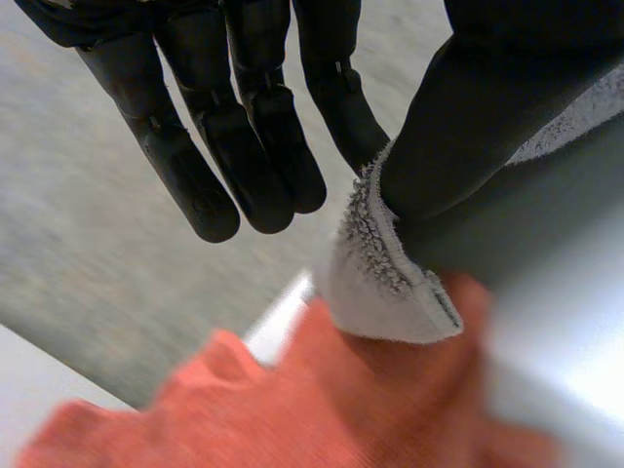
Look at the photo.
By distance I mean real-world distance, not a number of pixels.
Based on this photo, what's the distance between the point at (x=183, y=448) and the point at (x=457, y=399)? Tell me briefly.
approx 19.5cm
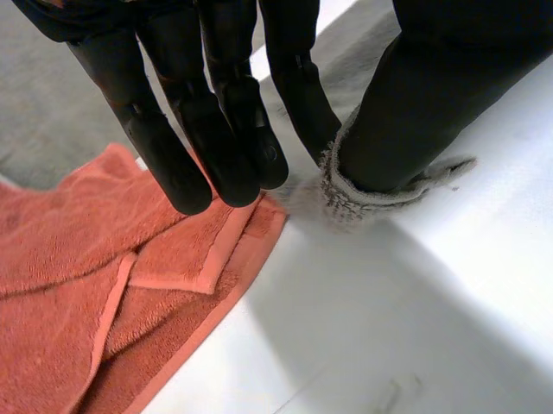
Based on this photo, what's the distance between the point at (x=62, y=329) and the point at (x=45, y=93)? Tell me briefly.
approx 41.4cm
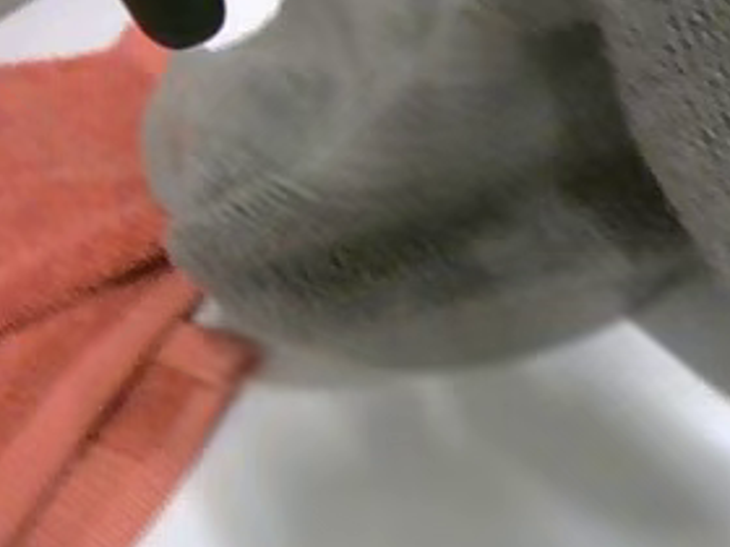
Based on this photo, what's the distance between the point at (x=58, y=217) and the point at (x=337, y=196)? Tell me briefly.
approx 11.7cm
